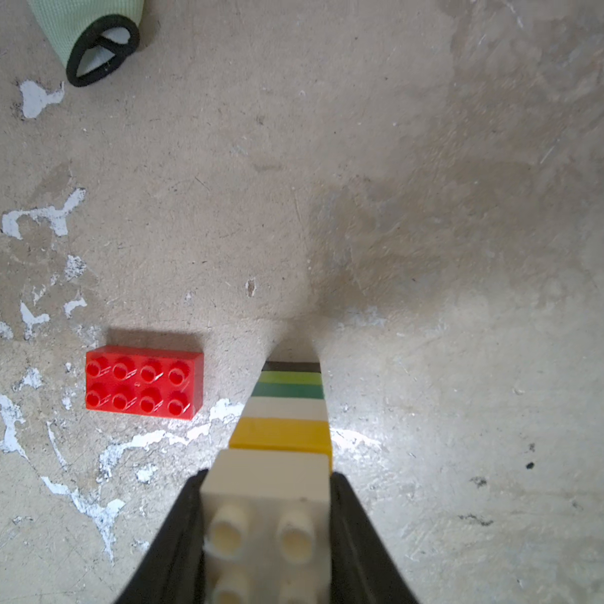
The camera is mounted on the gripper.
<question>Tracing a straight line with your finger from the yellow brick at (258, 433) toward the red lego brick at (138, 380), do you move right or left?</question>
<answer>left</answer>
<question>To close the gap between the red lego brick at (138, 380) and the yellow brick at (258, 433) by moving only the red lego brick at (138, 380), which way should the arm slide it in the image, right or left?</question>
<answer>right</answer>
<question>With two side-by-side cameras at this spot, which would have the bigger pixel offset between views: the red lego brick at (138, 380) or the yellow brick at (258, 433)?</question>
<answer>the yellow brick</answer>
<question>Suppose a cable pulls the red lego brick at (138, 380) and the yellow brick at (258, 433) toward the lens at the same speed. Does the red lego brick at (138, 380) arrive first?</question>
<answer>no</answer>
